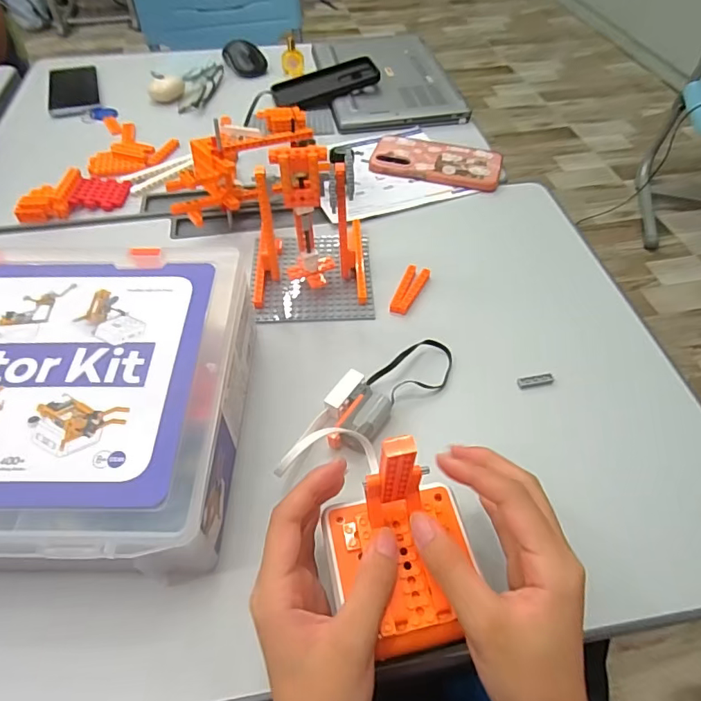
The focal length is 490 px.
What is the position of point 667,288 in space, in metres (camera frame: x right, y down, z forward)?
(0.919, -0.180, 1.420)

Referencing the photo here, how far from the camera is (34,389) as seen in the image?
1.052ft

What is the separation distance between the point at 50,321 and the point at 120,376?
79mm

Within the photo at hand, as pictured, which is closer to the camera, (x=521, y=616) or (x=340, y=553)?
(x=521, y=616)

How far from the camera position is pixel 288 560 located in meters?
0.258

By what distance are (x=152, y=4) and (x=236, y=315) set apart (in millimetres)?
1169

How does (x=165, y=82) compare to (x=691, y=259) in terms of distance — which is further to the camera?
(x=691, y=259)

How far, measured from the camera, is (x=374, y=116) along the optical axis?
2.314 ft

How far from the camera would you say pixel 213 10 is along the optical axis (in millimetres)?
1212

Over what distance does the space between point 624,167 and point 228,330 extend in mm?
1786

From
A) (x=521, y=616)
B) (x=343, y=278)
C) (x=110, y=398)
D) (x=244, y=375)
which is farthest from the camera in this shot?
(x=343, y=278)

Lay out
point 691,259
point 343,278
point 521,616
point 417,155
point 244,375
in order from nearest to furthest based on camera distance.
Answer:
point 521,616 < point 244,375 < point 343,278 < point 417,155 < point 691,259

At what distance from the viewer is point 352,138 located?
706mm

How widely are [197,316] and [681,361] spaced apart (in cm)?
130.9

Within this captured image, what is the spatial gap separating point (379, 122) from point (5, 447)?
24.22 inches

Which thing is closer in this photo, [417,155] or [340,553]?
[340,553]

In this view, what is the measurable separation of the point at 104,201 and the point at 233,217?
15.8cm

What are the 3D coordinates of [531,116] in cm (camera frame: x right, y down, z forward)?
(72.1, -93.0, 194.8)

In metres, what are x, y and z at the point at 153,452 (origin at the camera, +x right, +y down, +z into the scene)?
(-0.121, 0.063, 0.302)

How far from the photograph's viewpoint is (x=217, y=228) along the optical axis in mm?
576

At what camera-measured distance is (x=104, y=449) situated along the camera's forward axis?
300 mm

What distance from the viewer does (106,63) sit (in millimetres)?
837

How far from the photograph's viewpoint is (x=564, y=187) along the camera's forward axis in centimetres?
167.9
